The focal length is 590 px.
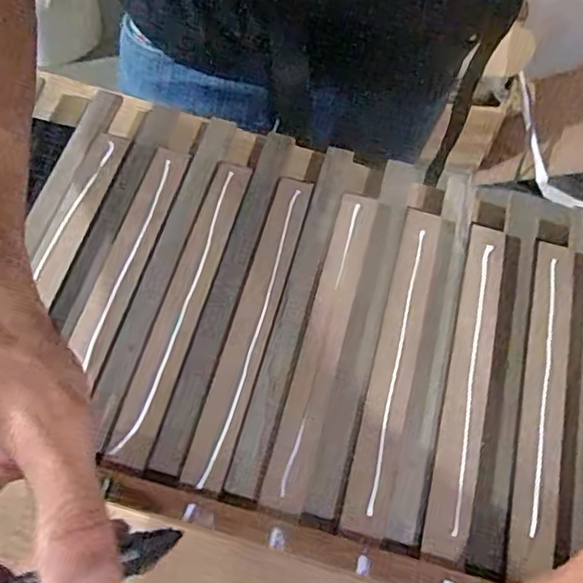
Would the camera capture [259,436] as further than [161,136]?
No

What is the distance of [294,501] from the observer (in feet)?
0.854

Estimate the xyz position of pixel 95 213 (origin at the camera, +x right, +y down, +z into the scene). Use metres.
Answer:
(-0.107, -0.042, 0.321)

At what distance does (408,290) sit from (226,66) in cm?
30.2

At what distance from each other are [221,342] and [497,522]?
0.495 feet

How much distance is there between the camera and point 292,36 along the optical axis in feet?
1.511

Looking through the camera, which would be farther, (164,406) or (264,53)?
(264,53)

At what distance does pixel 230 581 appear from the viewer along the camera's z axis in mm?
263

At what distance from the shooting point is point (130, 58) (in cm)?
54.5

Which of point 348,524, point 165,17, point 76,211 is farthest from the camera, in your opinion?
point 165,17

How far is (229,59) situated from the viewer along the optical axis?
19.68 inches

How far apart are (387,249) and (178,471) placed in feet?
0.513

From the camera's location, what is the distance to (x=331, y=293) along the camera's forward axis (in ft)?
0.996

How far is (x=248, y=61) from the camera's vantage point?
49.9 cm

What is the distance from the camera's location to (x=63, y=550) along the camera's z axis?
0.167m

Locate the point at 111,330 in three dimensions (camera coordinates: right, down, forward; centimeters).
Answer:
(-8.9, 1.9, 29.1)

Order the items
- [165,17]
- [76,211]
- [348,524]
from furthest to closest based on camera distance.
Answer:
[165,17] → [76,211] → [348,524]

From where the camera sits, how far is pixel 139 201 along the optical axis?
0.323 m

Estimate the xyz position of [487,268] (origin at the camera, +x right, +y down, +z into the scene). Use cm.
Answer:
(10.4, -1.2, 31.4)

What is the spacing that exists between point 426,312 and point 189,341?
0.121 m

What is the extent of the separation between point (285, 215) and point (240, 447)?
0.125 meters

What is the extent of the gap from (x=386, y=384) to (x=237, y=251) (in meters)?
0.104
